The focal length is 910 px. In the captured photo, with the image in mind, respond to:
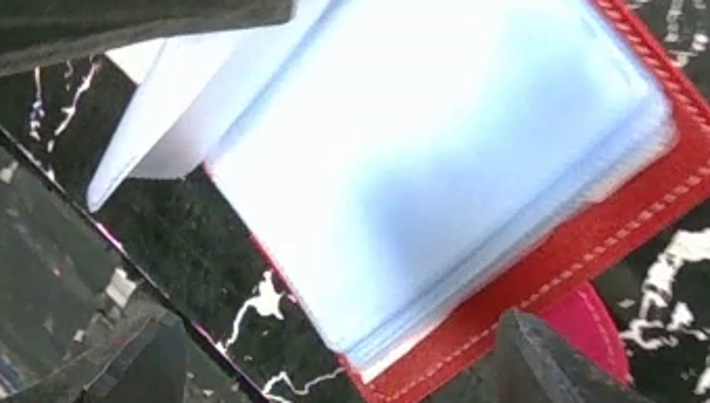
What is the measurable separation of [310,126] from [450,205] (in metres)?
0.037

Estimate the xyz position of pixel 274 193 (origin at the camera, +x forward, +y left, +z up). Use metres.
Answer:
(0.211, 0.018, 0.002)

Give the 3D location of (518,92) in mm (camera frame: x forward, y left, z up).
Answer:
(181, -33, 22)

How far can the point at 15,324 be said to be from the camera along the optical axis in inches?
11.41

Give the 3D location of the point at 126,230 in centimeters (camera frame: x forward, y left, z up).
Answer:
(25.7, 6.4, -0.8)

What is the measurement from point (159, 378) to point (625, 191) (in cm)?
9.8

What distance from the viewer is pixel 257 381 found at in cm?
24.2

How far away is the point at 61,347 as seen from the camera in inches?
11.09

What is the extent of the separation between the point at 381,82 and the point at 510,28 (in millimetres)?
30

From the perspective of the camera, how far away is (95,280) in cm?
27.0

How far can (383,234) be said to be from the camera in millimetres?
200

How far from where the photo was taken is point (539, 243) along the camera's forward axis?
0.615ft

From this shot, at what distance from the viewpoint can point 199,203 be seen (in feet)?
0.795

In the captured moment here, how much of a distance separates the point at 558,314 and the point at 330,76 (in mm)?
71

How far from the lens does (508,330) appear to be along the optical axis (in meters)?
0.132

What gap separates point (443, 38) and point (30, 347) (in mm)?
177

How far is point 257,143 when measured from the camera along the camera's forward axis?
0.210 m

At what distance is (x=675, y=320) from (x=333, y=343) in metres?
0.076
